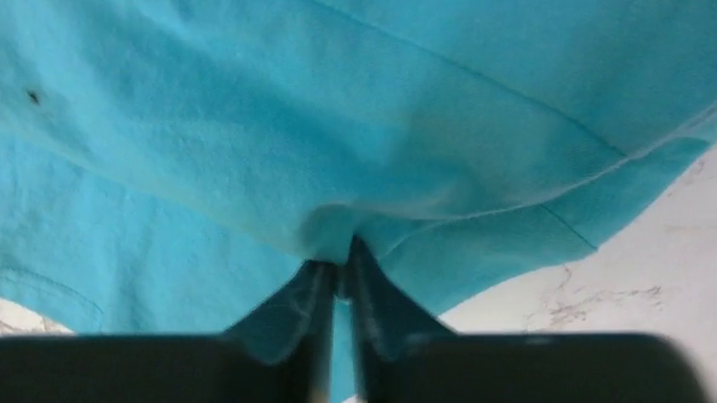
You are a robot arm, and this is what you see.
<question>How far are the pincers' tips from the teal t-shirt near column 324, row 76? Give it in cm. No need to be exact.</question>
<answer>about 6 centimetres</answer>
